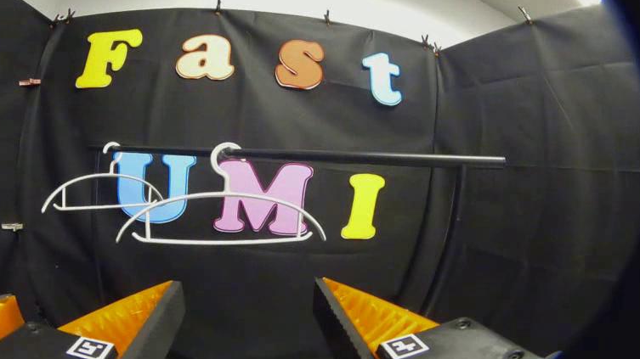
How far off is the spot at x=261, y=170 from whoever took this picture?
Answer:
0.958 meters
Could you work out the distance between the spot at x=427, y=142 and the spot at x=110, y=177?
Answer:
1.345 meters
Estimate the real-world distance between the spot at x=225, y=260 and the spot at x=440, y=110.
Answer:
1.238 meters
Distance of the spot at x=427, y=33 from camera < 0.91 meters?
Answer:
no
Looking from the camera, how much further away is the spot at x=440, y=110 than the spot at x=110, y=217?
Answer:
0.434 meters
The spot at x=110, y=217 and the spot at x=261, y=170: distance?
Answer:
0.635 meters
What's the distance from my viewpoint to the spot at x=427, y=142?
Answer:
1.193 meters
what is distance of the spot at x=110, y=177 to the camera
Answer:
0.785 meters
